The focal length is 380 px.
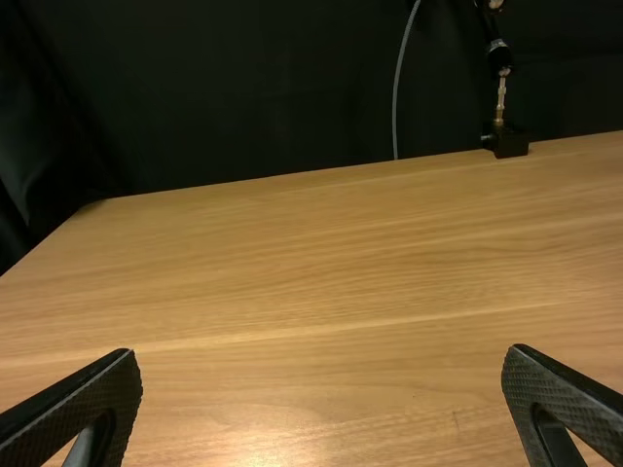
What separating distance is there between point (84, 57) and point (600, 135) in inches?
32.16

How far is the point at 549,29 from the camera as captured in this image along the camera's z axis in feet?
1.90

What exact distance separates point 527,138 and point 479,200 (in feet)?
0.55

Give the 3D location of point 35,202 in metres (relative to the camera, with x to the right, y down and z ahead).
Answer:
(-0.423, -0.044, 0.570)

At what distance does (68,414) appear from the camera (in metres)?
0.06

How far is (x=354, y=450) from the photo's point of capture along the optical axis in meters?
0.22

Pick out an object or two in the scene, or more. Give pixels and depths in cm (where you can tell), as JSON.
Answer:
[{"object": "thin grey cable", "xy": [395, 89]}, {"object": "dark backdrop", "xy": [244, 97], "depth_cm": 63.6}]

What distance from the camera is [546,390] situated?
67mm

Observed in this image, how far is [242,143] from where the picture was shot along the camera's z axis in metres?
0.67

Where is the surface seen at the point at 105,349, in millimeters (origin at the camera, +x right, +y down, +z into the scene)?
(-180, 102, 325)

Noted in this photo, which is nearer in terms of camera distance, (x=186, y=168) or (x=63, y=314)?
(x=63, y=314)

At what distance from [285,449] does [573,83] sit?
699mm

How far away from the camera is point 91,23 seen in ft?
1.89

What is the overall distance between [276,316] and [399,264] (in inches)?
5.11

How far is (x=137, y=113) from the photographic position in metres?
0.64

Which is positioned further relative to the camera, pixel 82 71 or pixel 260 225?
pixel 82 71

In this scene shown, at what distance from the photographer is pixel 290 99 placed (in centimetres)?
64.0

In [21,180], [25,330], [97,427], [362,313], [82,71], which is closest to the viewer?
[97,427]
